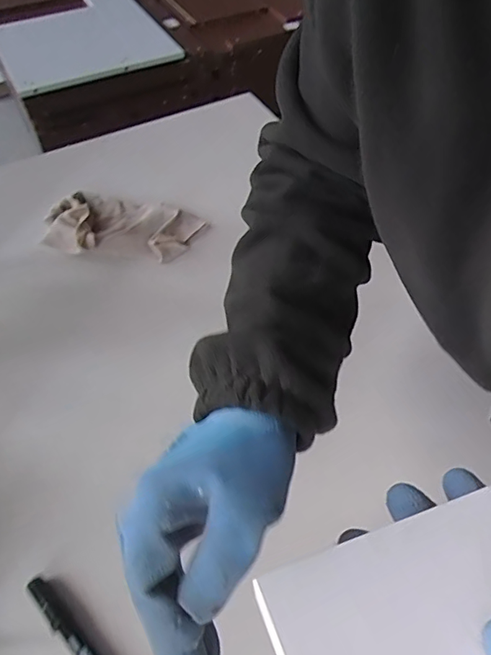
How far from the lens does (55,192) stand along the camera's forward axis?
0.86 metres

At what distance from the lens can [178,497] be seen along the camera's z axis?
0.784ft

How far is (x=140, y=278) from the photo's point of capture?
63.1 cm

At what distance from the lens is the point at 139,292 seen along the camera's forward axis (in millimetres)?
629

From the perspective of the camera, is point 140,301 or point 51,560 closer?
point 51,560

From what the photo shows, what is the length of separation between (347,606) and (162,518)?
9.3 centimetres

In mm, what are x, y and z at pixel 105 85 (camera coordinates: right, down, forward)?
(-473, -814, 1643)

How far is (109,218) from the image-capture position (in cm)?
68.0

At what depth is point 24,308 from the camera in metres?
0.60

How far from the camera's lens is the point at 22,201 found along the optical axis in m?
0.84

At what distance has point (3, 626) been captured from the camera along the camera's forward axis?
15.69 inches

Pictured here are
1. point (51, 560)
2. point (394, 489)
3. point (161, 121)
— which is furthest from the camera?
point (161, 121)

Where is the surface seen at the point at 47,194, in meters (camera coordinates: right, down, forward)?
(-0.348, -0.234, 0.857)

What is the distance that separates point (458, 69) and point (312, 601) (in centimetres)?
24.0

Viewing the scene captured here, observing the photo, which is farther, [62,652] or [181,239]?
[181,239]

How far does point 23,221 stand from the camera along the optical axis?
2.875ft

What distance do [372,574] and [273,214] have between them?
226 mm

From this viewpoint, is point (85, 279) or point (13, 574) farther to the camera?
point (85, 279)

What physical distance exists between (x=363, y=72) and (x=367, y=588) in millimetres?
238

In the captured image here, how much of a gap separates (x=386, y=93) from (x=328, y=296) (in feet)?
0.42

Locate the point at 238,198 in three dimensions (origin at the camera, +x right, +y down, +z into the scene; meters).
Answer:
(-0.015, -0.289, 1.092)

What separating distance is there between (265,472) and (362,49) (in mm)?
205

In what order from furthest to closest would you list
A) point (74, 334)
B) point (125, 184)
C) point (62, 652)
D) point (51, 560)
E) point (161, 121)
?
point (125, 184) > point (161, 121) > point (74, 334) > point (51, 560) > point (62, 652)
